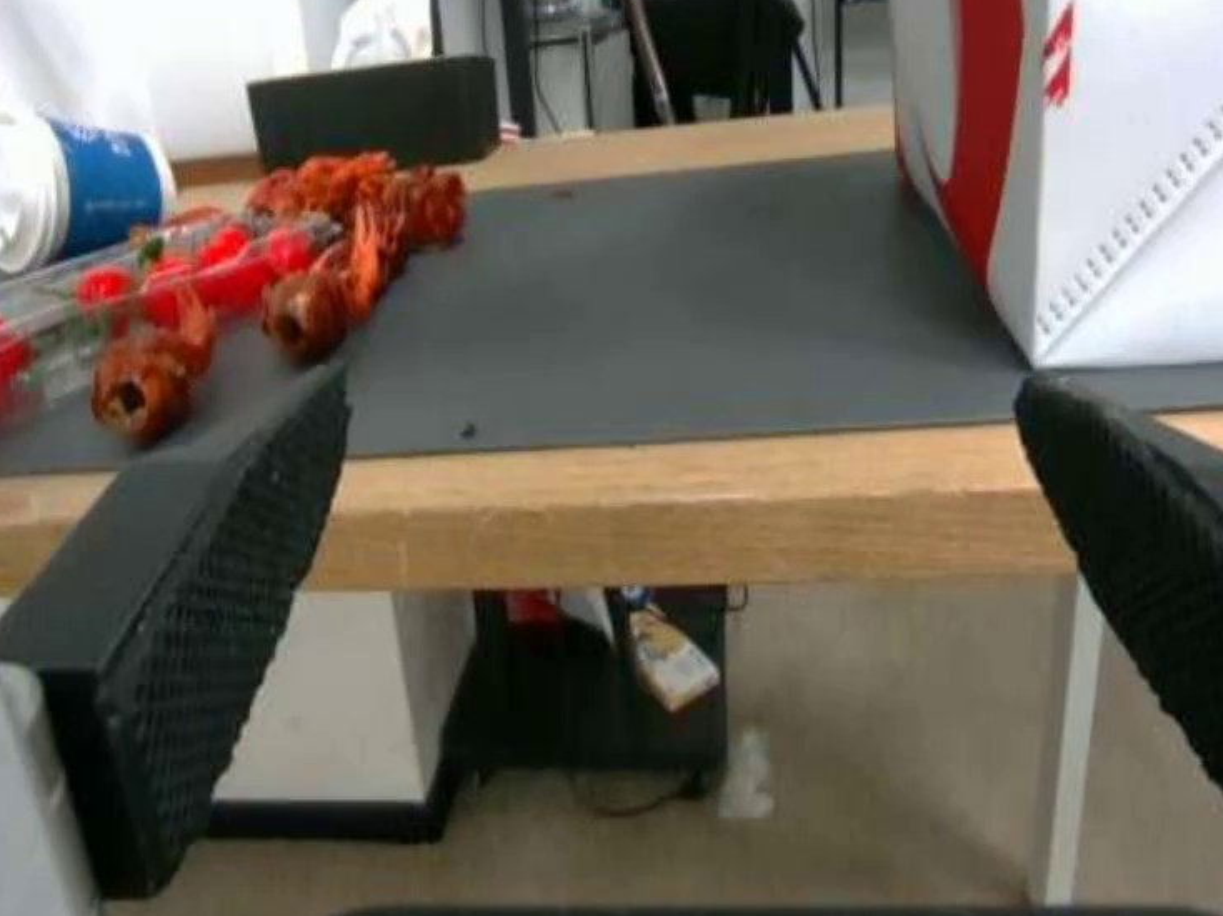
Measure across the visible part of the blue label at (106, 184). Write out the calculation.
Physical span ~ 7.0 cm
Endpoints: (69, 187), (158, 180)
Span in the image = sqrt((158 - 69)**2 + (187 - 180)**2) = 89 px
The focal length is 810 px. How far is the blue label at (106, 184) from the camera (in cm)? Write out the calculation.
Distance from the camera = focal length * physical span / span in the image = 810 * 7.0 / 89 = 63.7 cm
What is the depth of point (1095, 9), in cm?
24.8
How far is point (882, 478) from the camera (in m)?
0.238
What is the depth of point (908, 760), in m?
1.220
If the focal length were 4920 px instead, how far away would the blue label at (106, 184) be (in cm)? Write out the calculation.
Distance from the camera = focal length * physical span / span in the image = 4920 * 7.0 / 89 = 387.0 cm
